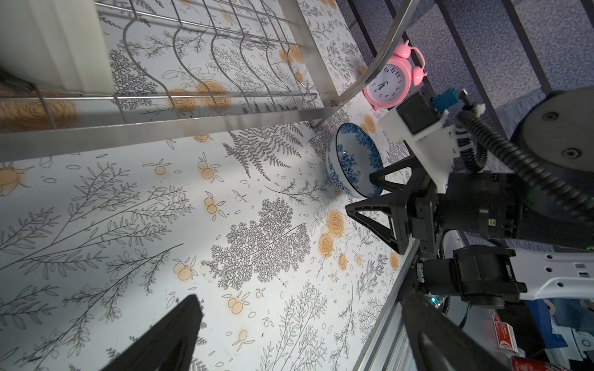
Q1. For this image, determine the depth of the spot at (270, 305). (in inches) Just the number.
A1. 9.0

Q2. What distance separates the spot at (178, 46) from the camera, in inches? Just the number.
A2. 9.8

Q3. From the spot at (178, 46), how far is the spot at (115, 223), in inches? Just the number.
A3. 7.9

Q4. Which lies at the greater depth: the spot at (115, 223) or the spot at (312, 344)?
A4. spot at (312, 344)

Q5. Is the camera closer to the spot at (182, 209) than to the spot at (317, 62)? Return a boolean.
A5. True

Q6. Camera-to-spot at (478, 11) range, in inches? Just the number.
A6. 18.7

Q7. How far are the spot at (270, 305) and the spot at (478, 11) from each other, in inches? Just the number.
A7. 27.8

